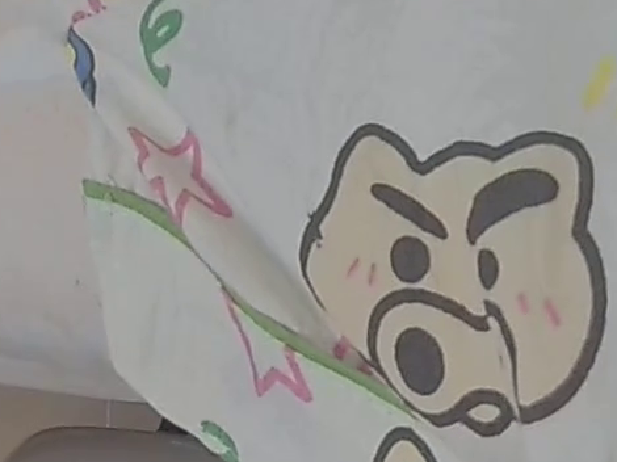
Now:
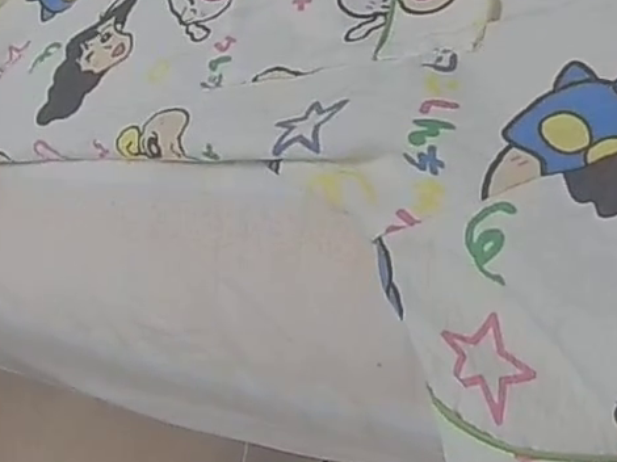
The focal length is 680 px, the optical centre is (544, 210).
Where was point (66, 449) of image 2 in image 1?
out of view
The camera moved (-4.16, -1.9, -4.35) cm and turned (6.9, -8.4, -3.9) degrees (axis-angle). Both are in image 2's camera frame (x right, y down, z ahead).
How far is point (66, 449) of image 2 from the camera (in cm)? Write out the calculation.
In image 1: out of view, so can't triangulate
Depth by eye ≈ 79.3 cm
